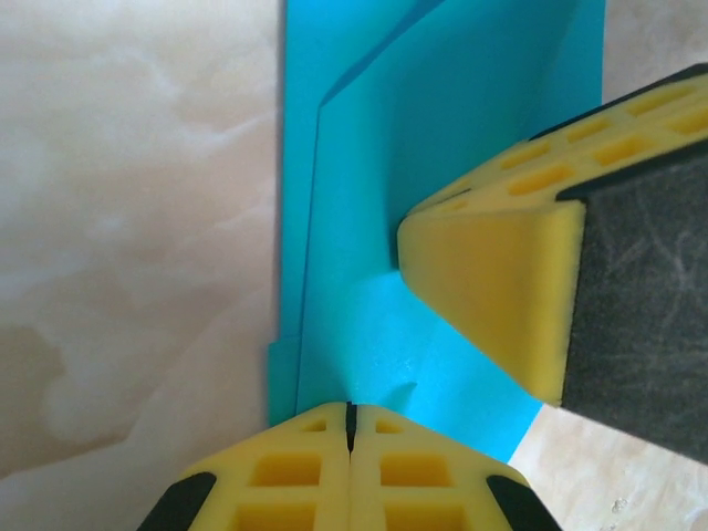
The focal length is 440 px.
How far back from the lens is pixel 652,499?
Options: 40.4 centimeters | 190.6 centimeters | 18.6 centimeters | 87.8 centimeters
18.6 centimeters

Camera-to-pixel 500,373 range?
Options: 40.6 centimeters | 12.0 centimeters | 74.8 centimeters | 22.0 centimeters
12.0 centimeters

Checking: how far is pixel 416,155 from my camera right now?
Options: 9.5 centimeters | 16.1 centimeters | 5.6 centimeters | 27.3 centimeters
9.5 centimeters

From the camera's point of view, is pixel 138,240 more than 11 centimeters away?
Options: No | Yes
No

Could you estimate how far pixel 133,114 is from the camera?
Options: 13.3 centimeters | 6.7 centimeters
6.7 centimeters

